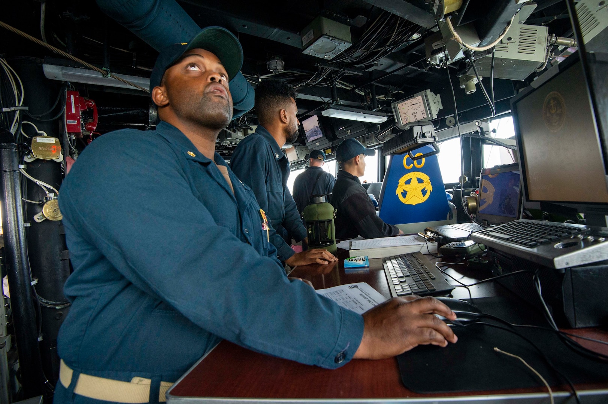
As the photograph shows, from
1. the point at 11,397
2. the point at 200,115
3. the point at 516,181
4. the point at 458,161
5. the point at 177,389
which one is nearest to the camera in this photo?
the point at 177,389

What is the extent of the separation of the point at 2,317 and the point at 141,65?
7.01 ft

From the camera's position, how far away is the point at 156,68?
1177 mm

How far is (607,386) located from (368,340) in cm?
32

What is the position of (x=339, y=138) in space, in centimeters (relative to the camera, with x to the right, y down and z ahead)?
(67, -121, 551)

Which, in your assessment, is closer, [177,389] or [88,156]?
[177,389]

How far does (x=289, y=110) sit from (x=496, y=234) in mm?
1813

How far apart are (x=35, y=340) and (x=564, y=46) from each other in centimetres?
382

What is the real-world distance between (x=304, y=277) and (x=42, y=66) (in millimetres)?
2544

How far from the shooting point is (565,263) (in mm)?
546

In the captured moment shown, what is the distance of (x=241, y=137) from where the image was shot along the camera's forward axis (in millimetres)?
4918

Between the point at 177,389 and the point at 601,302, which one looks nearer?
the point at 177,389

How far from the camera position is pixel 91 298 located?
24.8 inches

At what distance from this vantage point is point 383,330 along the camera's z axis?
536 mm

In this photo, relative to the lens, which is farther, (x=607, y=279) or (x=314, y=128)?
(x=314, y=128)

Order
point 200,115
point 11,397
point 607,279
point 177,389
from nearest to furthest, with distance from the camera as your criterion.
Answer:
point 177,389 < point 607,279 < point 200,115 < point 11,397

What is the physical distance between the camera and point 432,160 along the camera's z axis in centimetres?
249

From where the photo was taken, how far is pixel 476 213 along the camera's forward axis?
1.86m

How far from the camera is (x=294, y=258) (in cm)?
153

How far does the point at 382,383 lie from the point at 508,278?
593mm

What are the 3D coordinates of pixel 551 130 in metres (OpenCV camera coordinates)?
(0.79, -0.23, 0.93)

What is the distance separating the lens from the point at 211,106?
111 cm

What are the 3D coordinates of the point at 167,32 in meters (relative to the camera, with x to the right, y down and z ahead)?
(-0.82, -1.02, 1.76)
